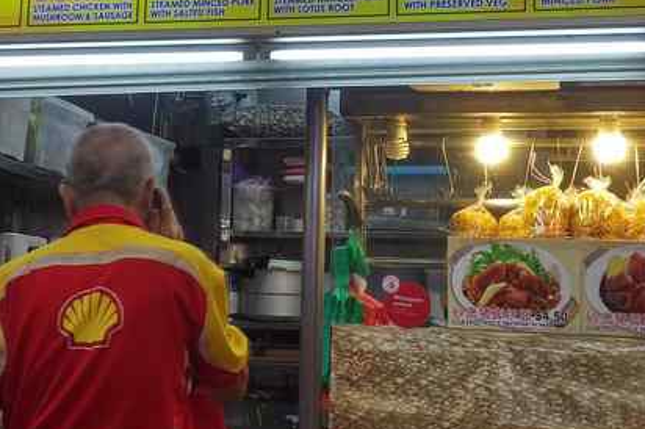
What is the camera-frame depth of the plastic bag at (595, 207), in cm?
473.8
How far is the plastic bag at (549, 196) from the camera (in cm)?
478.9
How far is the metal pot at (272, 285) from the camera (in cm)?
544.9
